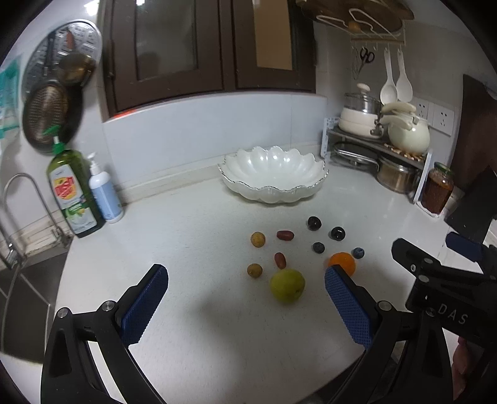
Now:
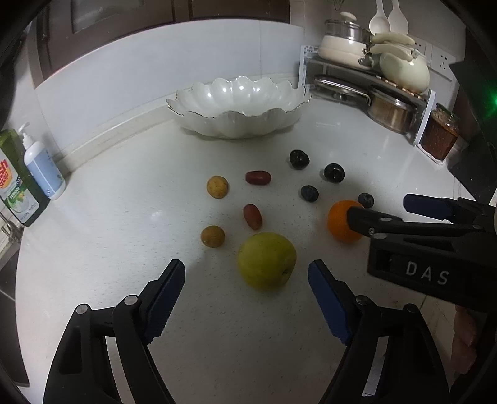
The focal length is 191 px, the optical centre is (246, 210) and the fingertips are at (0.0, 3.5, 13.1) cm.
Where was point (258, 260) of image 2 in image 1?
[282, 282]
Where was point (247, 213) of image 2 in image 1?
[277, 258]
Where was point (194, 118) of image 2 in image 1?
[243, 186]
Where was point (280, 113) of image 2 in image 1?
[303, 189]
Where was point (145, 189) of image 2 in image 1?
[201, 233]
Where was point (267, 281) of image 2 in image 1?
[286, 294]
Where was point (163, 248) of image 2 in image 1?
[218, 275]
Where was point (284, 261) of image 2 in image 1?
[297, 284]
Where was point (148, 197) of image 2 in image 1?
[204, 239]
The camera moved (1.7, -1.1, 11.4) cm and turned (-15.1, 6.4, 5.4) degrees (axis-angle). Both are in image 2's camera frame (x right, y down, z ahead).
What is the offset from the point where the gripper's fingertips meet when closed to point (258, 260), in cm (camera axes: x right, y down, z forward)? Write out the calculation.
Match in image 1: (282, 282)
Lens distortion: too large to triangulate
Estimated depth ≈ 13.5 cm
Right of the camera = (x - centre x) · depth / focal length = (258 - 246) · 13.5 / 191 = 0.8 cm
Down from the camera = (y - centre y) · depth / focal length = (260 - 210) · 13.5 / 191 = 3.5 cm
Offset = (right, down, depth) - fingertips = (0.8, 3.5, 13.5) - (0.0, 3.5, 13.1) = (0.8, 0.0, 0.4) cm
Between the fingers? yes
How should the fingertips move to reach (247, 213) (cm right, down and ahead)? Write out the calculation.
Match in image 1: (277, 258)
Lens distortion: small
Without the rotation = (277, 258) rotated by (15.1, -6.4, -5.4) degrees = (257, 204)
Shift in x = 257 - 247 = 10 px
Pixels from centre = 257 - 246 = 11 px
Depth = (focal length · move right - pixels from centre · move ahead) / shift = (191 · 1.7 - 11 · 11.4) / 10 = (324.7 - 125.4) / 10 = 199.3 / 10 = 19.9 cm
Right of the camera = (x - centre x) · depth / focal length = (247 - 246) · 19.9 / 191 = 0.1 cm
Down from the camera = (y - centre y) · depth / focal length = (213 - 210) · 19.9 / 191 = 0.3 cm
Offset = (right, down, depth) - fingertips = (0.1, 0.3, 19.9) - (0.0, 3.5, 13.1) = (0.1, -3.2, 6.8) cm
Between the fingers? no
